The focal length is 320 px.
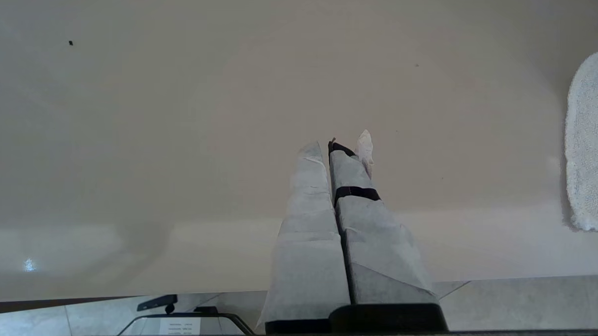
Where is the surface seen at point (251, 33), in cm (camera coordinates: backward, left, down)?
(-23.8, 3.5, -10.1)

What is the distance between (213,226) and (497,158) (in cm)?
19.2

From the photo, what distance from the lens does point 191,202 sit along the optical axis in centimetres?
20.4

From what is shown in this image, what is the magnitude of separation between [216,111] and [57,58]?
5.10 inches

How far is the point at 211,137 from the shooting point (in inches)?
8.50

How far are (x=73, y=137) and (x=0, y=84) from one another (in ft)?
0.239

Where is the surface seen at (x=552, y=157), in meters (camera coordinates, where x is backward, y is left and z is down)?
(-0.208, -0.171, -0.007)

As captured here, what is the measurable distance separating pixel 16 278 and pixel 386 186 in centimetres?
23.7

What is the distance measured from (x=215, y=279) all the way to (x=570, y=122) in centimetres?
25.8

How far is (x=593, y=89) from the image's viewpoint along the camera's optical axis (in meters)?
0.216

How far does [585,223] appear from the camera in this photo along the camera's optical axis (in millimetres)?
194

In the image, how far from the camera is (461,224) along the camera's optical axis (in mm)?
199

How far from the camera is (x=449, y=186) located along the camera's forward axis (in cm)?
20.5

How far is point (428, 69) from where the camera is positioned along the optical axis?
0.745 ft

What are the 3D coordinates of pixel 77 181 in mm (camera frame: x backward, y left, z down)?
(-209, 146, 9)

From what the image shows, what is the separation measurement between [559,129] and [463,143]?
0.068 meters

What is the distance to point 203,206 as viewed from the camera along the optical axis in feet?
0.668

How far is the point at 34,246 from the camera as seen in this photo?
7.84 inches
